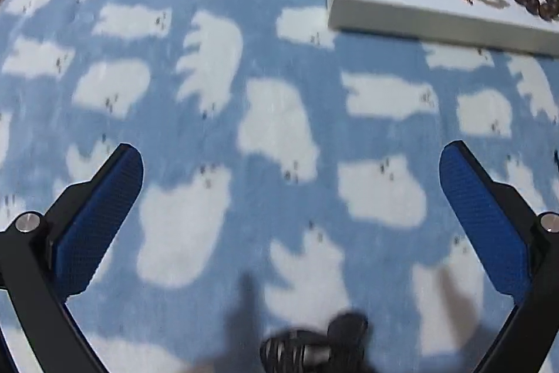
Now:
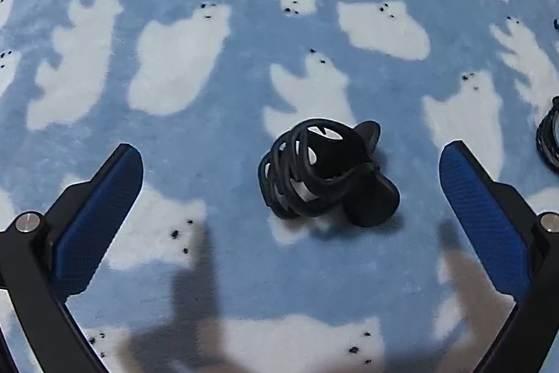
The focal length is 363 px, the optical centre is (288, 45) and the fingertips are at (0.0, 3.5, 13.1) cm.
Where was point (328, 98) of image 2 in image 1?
[323, 276]
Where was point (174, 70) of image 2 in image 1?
[178, 244]
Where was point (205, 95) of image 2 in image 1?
[210, 270]
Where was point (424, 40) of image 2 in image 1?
[422, 202]
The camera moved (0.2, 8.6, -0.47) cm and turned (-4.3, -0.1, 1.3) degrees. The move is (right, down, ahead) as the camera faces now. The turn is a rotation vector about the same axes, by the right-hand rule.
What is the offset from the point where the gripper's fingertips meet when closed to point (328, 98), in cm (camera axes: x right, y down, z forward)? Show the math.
Match in image 1: (323, 276)
Lens distortion: too large to triangulate
Depth by eye ≈ 18.5 cm
Right of the camera = (x - centre x) · depth / focal length = (328 - 288) · 18.5 / 363 = 2.0 cm
Down from the camera = (y - centre y) · depth / focal length = (98 - 45) · 18.5 / 363 = 2.7 cm
From the fingertips = (right, down, depth) - fingertips = (2.0, 2.7, 18.5) - (0.0, 3.5, 13.1) = (2.0, -0.8, 5.4) cm
Is that point where the fingertips would close? no
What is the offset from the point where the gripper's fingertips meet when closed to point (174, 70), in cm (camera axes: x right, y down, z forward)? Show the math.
Match in image 1: (178, 244)
Lens distortion: too large to triangulate
Depth by eye ≈ 18.7 cm
Right of the camera ≈ -6.1 cm
Down from the camera ≈ 1.3 cm
From the fingertips = (right, down, depth) - fingertips = (-6.1, 1.3, 18.7) - (0.0, 3.5, 13.1) = (-6.1, -2.2, 5.6) cm
Is that point where the fingertips would close? no
